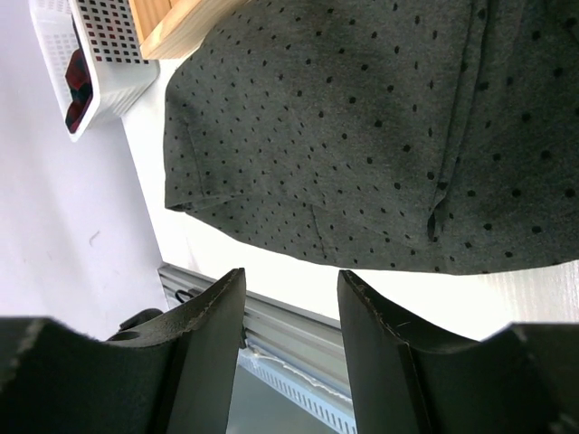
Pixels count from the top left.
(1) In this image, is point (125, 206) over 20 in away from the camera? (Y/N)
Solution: Y
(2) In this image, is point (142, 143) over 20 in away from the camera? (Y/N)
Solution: Y
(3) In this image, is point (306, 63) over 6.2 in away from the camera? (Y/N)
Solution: Y
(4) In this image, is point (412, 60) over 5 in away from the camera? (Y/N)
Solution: Y
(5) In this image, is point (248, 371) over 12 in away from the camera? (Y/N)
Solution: Y
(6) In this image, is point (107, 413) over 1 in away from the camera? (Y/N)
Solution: Y
